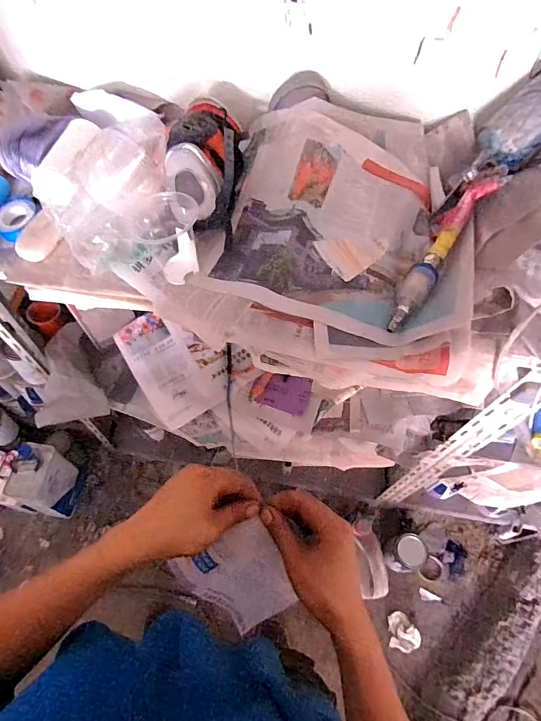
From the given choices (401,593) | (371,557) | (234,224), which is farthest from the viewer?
(401,593)

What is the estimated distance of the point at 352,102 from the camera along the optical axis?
0.708 meters

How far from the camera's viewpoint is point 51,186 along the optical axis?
590 mm

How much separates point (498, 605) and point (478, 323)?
121.1 centimetres

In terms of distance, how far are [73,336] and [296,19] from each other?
0.826 metres

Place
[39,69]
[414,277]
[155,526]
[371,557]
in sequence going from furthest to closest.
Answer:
[371,557] > [39,69] > [414,277] > [155,526]

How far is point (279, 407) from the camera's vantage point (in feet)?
3.240

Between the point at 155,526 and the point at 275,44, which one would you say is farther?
the point at 275,44

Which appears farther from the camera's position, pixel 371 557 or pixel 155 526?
pixel 371 557

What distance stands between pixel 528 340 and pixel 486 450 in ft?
1.475

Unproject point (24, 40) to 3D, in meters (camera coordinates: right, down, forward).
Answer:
(-0.441, -0.563, 0.723)

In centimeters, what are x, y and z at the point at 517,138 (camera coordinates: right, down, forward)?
(35.3, -31.4, 62.2)

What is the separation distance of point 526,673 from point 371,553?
63.8 centimetres

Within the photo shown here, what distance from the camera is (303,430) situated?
37.97 inches

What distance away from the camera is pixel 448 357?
50.1 centimetres

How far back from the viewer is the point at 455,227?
0.590 m

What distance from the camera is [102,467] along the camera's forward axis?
1.539 meters

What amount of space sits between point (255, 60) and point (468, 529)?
156.8 centimetres

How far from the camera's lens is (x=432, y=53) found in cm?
65.7

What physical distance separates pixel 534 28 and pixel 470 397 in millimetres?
538

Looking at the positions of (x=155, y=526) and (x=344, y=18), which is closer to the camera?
(x=155, y=526)

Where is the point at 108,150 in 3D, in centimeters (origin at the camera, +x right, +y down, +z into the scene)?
(-20.6, -26.0, 50.8)

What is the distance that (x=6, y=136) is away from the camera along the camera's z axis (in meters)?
0.669
